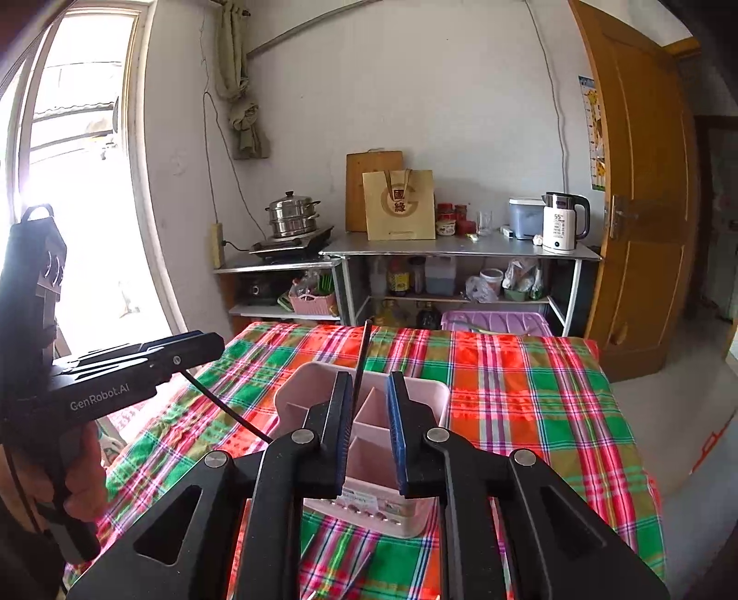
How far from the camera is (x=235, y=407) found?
0.408 meters

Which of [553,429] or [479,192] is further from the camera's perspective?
[479,192]

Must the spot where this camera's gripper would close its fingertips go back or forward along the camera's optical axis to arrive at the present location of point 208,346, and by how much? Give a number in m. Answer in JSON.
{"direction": "forward", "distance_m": 0.031}

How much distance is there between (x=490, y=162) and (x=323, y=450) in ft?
5.030

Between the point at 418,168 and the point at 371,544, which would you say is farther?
the point at 418,168

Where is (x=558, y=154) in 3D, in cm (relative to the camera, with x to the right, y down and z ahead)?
(100.7, -81.7, 107.1)

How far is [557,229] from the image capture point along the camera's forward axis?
2.890ft

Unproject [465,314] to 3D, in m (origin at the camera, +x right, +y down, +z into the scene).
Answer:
(0.502, 0.021, 1.385)

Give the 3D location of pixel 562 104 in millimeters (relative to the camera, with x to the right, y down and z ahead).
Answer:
(1040, -1088, 924)

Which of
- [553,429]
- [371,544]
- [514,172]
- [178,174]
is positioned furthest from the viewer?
[514,172]

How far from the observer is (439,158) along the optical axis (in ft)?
4.224

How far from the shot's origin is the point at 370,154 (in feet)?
4.397

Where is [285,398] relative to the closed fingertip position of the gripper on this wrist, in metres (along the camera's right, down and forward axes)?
(-0.078, 0.047, 0.123)

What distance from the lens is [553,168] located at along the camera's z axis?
1.115m

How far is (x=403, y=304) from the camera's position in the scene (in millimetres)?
1593

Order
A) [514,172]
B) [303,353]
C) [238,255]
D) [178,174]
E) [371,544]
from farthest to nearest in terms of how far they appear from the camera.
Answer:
1. [238,255]
2. [514,172]
3. [178,174]
4. [303,353]
5. [371,544]

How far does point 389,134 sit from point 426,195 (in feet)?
1.570

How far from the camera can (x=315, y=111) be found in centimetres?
131.1

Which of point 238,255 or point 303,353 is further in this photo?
point 238,255

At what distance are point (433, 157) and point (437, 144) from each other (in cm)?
7.9

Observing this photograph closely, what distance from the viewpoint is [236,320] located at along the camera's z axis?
60.43 inches

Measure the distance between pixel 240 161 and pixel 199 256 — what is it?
0.639m

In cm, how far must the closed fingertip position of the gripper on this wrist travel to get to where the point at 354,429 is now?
12.0

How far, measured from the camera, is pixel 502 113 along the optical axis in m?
1.074

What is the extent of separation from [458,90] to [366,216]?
865 mm

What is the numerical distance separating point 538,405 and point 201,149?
1.663 metres

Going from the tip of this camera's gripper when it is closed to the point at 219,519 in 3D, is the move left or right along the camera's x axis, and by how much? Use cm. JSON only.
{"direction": "left", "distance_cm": 3.7}
